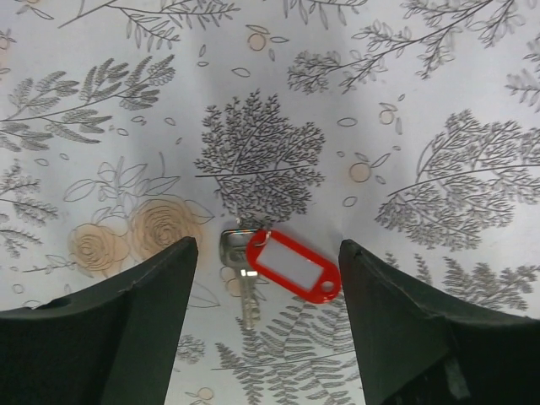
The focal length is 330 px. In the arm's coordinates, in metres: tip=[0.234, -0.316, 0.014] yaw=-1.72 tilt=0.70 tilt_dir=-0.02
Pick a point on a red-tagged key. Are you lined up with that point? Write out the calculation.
Red-tagged key: at (285, 261)
Where the gripper would land if lowered straight down: (265, 243)
Offset right in the picture ≈ 0.010 m
Offset up in the picture ≈ -0.009 m
Picture right, in the arm's axes = (cos(yaw), sin(yaw)) = (cos(-1.72), sin(-1.72)) = (-0.149, -0.989)
Picture up, in the arm's axes = (-sin(yaw), cos(yaw)) = (0.989, -0.149)
Move = offset right × picture right + offset up × picture up = 0.010 × (-0.149, -0.989) + (-0.009) × (0.989, -0.149) = (-0.010, -0.009) m
New position = tip + move = (0.234, -0.316) + (-0.010, -0.009) = (0.224, -0.325) m
Length of the move = √((-0.010)² + (-0.009)²) = 0.013 m
Lined up (within 0.02 m)? 0.013 < 0.02, so yes
